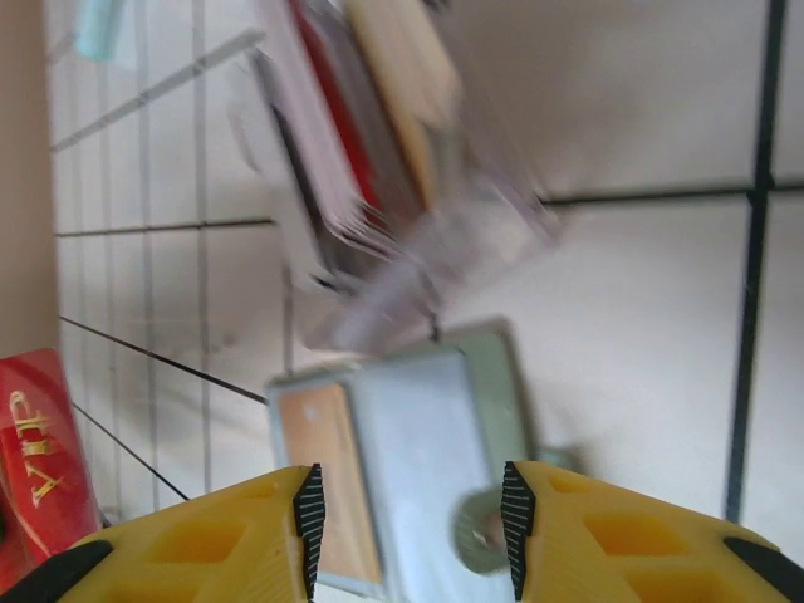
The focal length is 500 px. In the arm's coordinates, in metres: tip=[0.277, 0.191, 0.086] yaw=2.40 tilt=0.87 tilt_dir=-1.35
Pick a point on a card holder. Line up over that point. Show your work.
Card holder: pixel (402, 440)
Going straight down, the gripper lands at: (592, 415)
Offset right in the picture ~ -0.080 m
Offset up in the picture ~ -0.022 m
Picture right, in the arm's axes = (cos(yaw), sin(yaw)) = (cos(2.40), sin(2.40)) = (-0.737, 0.675)
Picture up, in the arm's axes = (-sin(yaw), cos(yaw)) = (-0.675, -0.737)
Move = offset right * picture right + offset up * picture up = -0.080 * (-0.737, 0.675) + (-0.022) * (-0.675, -0.737) = (0.074, -0.038) m
Goal = tip + move = (0.277, 0.191) + (0.074, -0.038) = (0.351, 0.153) m
Length of the move = sqrt(0.074**2 + (-0.038)**2) = 0.083 m
Lined up before moving (within 0.02 m)? 0.083 >= 0.02, so no
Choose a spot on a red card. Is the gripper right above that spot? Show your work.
Red card: pixel (38, 459)
Going straight down, the gripper lands at: (592, 415)
Offset right in the picture ~ -0.091 m
Offset up in the picture ~ -0.003 m
Picture right, in the arm's axes = (cos(yaw), sin(yaw)) = (cos(2.40), sin(2.40)) = (-0.737, 0.675)
Picture up, in the arm's axes = (-sin(yaw), cos(yaw)) = (-0.675, -0.737)
Move = offset right * picture right + offset up * picture up = -0.091 * (-0.737, 0.675) + (-0.003) * (-0.675, -0.737) = (0.069, -0.059) m
Goal = tip + move = (0.277, 0.191) + (0.069, -0.059) = (0.346, 0.132) m
Length of the move = sqrt(0.069**2 + (-0.059)**2) = 0.091 m
Lined up (within 0.02 m)? 0.091 >= 0.02, so no
